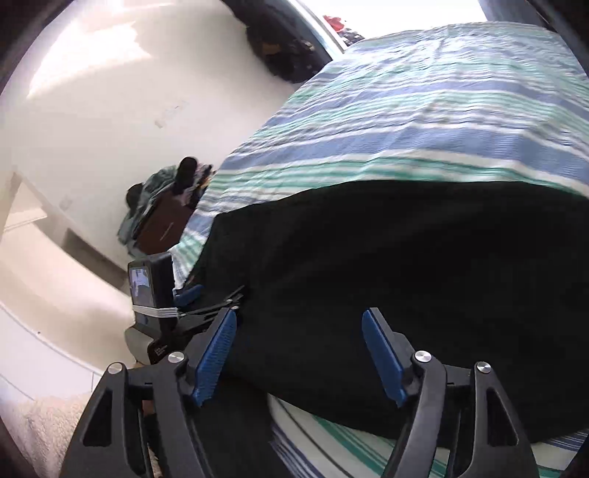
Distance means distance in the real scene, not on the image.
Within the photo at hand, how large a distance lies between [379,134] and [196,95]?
200.3cm

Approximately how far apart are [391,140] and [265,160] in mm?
252

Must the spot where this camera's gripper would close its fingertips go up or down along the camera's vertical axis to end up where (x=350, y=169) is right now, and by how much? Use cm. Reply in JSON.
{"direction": "up", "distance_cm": 13.7}

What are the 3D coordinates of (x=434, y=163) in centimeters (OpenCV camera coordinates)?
(14.1, -9.0, 18.8)

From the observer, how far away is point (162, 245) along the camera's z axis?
135.0 cm

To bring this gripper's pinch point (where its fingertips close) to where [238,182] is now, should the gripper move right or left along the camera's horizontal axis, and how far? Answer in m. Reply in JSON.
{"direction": "left", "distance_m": 0.123}

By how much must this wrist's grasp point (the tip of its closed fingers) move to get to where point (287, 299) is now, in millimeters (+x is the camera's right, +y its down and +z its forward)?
(-12, 13, 100)

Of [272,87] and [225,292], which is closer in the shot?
[225,292]

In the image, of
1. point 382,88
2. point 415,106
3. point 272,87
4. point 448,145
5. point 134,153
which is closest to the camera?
point 448,145

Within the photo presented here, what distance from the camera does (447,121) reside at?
20.2 centimetres

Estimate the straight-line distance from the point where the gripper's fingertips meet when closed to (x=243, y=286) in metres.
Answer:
0.17

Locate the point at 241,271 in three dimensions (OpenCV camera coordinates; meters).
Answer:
(-0.076, 0.028, 0.300)

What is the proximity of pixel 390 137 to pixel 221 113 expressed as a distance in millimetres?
1975

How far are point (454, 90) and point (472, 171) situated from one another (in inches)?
8.03

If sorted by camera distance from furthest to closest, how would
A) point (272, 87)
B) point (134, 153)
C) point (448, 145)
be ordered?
point (272, 87)
point (134, 153)
point (448, 145)

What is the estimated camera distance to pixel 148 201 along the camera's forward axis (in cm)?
137.6

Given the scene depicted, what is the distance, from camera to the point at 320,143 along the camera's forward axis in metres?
0.33

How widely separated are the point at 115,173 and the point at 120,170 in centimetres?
5.3

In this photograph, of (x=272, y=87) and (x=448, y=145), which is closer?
(x=448, y=145)

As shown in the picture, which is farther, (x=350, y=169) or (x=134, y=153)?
(x=134, y=153)

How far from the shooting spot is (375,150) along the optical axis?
0.822ft

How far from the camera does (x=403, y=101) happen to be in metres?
0.27

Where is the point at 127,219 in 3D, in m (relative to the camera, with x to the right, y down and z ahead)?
(-1.349, -0.249, 1.405)

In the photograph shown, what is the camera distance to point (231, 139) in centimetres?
181.0

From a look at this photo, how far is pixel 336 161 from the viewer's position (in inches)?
11.20

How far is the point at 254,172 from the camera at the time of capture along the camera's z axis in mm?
419

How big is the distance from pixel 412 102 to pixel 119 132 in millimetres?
2077
